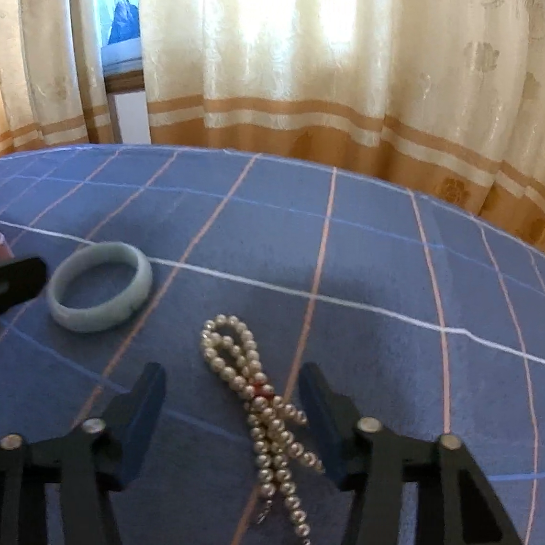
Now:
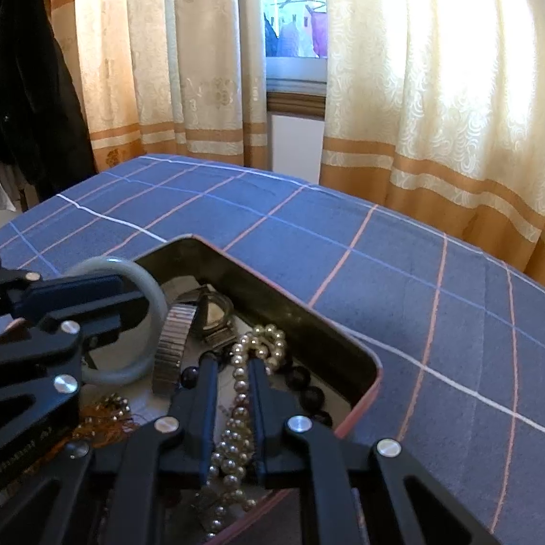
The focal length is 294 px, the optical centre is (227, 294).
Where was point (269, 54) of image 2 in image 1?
[111, 43]
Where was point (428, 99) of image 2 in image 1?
[224, 43]
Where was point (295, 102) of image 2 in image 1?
[134, 78]
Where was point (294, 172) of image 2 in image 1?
[140, 140]
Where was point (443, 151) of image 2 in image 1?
[254, 85]
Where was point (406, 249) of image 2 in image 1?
[132, 168]
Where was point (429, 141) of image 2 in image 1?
[237, 80]
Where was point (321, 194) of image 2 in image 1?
[92, 150]
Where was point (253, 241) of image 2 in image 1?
[23, 198]
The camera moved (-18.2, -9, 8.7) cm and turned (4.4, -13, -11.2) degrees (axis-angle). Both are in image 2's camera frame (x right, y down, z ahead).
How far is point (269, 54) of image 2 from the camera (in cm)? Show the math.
Same point in image 1: (111, 43)
Lens distortion: too large to triangulate
Estimated depth ≈ 64.6 cm
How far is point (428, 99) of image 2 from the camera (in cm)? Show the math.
Same point in image 1: (224, 43)
Lens distortion: too large to triangulate
Estimated depth ≈ 35.3 cm
